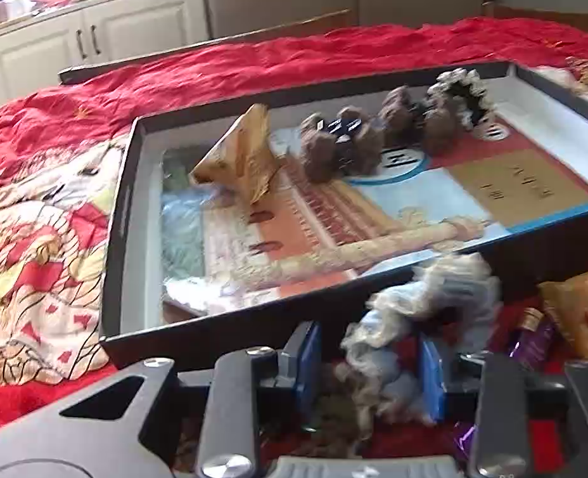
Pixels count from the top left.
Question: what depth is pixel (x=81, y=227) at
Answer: around 300 mm

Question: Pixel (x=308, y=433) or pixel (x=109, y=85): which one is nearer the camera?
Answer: pixel (x=308, y=433)

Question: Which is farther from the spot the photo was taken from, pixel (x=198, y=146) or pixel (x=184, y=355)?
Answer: pixel (x=198, y=146)

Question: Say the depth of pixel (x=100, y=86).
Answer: around 528 mm

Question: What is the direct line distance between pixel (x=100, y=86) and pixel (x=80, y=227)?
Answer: around 304 mm

